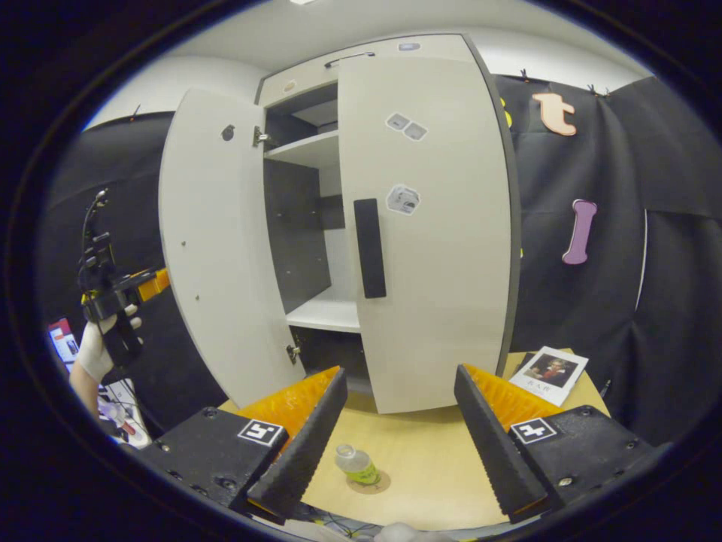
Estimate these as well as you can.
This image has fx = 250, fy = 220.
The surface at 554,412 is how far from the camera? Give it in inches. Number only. 2.4
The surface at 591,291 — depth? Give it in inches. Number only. 25.2
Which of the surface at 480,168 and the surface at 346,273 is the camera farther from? surface at 346,273
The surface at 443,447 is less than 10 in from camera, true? no
